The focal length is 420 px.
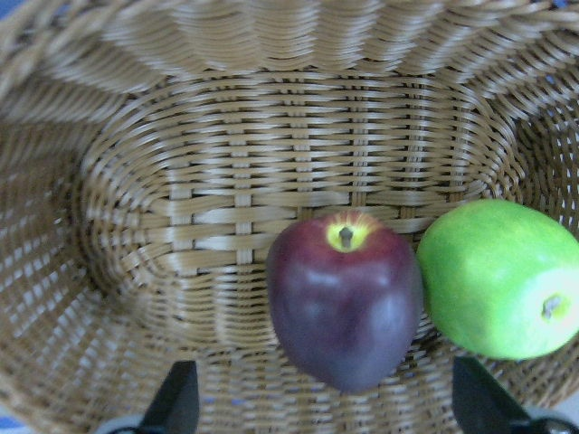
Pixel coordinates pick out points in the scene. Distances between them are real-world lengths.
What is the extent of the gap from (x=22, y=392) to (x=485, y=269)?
0.22 meters

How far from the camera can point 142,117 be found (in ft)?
0.69

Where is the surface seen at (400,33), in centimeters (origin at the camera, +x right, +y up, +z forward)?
(4.9, 8.2, 18.6)

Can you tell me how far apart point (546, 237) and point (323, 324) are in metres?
0.11

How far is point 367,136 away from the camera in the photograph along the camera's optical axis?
228mm

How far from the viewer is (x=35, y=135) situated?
0.579ft

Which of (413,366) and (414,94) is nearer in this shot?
(414,94)

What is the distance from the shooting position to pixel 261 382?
245mm

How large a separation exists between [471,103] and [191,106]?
154 millimetres

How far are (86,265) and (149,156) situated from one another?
0.236ft

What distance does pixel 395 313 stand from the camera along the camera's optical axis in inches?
7.30

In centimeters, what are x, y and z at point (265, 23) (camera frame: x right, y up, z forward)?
(-1.0, 7.9, 17.0)

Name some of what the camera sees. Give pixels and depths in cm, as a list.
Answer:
- maroon apple [343, 303]: 18.3 cm
- green apple [503, 275]: 19.5 cm

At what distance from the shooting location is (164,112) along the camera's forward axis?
0.21m

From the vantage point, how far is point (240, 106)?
21.3 cm

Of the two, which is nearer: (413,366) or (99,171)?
(99,171)

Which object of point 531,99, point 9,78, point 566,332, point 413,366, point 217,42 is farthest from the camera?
point 413,366

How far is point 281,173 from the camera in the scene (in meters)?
0.23
